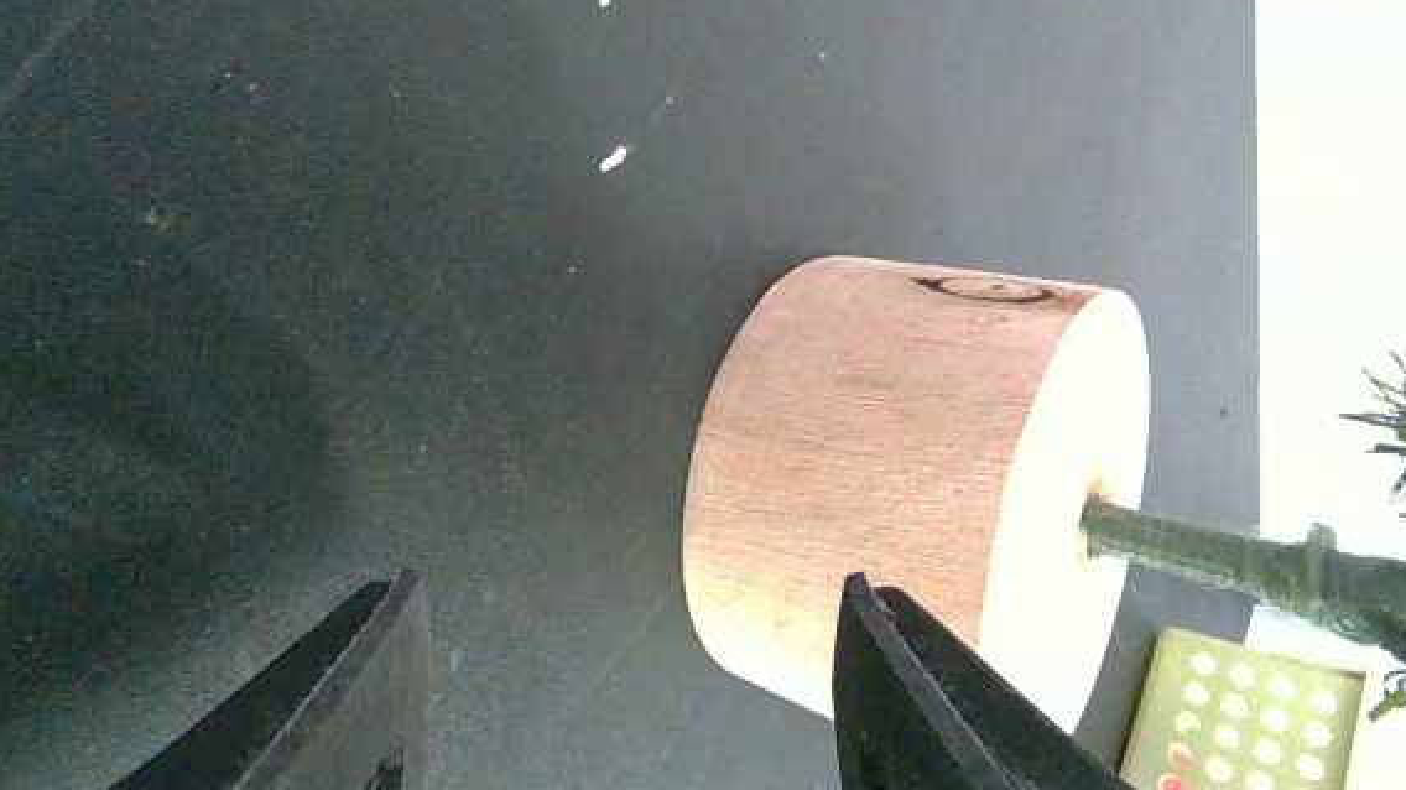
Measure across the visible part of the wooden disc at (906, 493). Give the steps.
Real span ≈ 6.0 cm
Edge pixels: (692, 467), (1078, 514)
Span in pixels = √((1078 − 692)² + (514 − 467)²) = 389 px
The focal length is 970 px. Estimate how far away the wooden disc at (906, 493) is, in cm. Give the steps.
Distance from the camera = focal length × real span / span in pixels = 970 × 6.0 / 389 = 15.0 cm
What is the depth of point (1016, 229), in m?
0.25
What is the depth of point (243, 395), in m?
0.10
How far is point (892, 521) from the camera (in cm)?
13.4
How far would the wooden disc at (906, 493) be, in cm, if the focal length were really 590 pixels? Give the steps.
Distance from the camera = focal length × real span / span in pixels = 590 × 6.0 / 389 = 9.1 cm
